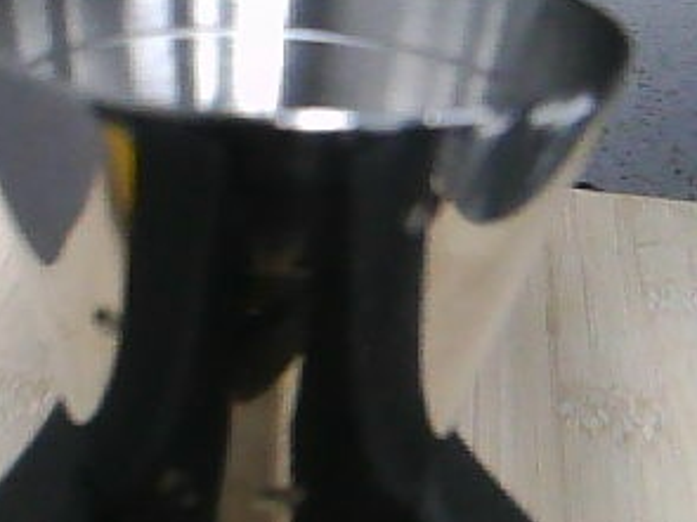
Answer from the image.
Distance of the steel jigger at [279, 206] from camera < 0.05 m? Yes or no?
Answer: no
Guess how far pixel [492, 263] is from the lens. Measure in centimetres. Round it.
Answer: 8 cm
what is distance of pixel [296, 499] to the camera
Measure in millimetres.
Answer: 83 mm
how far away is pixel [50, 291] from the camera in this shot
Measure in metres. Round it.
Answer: 0.08 m
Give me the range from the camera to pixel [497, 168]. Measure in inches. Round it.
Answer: 3 in
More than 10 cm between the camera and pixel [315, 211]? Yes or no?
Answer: no
